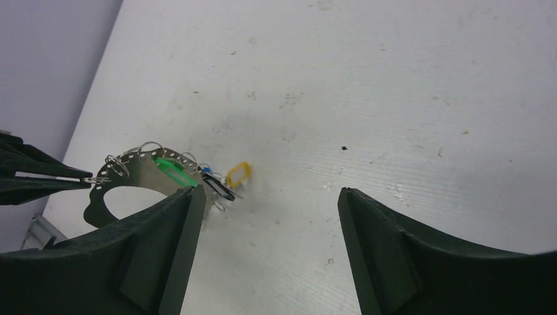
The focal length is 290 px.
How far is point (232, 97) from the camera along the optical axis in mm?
440

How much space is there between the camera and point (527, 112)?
24.8 centimetres

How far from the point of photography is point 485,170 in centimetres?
25.4

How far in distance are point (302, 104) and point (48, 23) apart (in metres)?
0.642

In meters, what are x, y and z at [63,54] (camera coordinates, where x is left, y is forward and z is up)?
(0.500, 0.661, 0.242)

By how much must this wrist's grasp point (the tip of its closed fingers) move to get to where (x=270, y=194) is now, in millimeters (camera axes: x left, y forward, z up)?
(5, 214, -29)

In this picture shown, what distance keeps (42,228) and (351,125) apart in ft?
2.383

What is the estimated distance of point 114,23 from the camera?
29.07 inches

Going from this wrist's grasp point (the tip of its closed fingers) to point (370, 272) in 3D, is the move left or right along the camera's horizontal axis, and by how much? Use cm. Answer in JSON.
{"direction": "right", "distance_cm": 3.7}

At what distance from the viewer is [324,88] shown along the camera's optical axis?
14.17 inches

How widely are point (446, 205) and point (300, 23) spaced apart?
304 millimetres

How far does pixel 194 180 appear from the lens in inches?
10.68

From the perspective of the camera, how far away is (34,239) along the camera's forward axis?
0.651 metres

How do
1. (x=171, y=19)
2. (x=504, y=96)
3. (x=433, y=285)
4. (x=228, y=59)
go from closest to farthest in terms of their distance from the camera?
(x=433, y=285) → (x=504, y=96) → (x=228, y=59) → (x=171, y=19)

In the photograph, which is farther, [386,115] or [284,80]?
[284,80]

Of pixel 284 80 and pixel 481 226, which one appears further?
pixel 284 80

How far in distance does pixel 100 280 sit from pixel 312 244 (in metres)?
0.277

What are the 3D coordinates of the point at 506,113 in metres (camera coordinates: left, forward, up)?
(-0.209, 0.256, 0.039)

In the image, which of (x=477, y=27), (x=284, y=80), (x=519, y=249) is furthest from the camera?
(x=284, y=80)

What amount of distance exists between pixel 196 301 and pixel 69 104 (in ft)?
1.968

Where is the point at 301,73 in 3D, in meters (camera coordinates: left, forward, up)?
(-0.033, 0.384, 0.113)

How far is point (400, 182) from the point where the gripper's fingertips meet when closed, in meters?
0.189

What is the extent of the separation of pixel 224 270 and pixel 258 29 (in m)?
0.360

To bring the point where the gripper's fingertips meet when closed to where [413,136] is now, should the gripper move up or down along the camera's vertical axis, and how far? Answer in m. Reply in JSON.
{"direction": "up", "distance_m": 0.040}

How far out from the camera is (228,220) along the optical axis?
0.386 meters

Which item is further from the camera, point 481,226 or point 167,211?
point 481,226

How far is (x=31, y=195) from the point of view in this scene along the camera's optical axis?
9.46 inches
